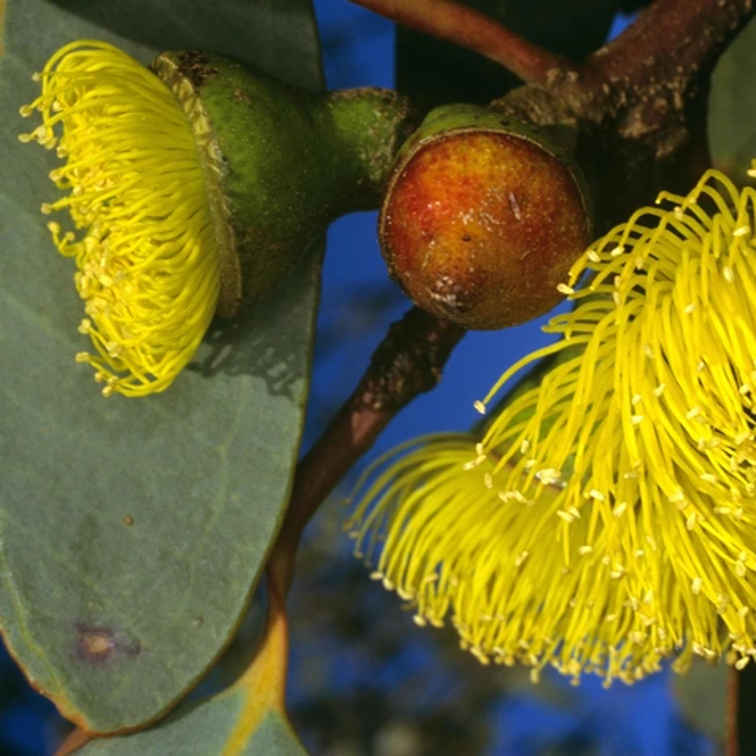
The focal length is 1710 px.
40 cm — is the surface at (181, 402) closer than that to the camera?
[A] No
[B] Yes
[B]
Checking: how far is the green gum nut at (280, 162) from my camera right now?
[A] 9.4 cm
[B] 5.4 cm
[C] 16.6 cm
[C]
How far back from the lens is the surface at (705, 423)?
[A] 16.7 cm
[B] 23.7 cm
[A]
Quick one: depth of the surface at (374, 151)?
[A] 24.7 cm
[B] 17.5 cm
[B]
Say the depth of the surface at (172, 261).
[A] 17.4 cm
[B] 34.5 cm
[A]
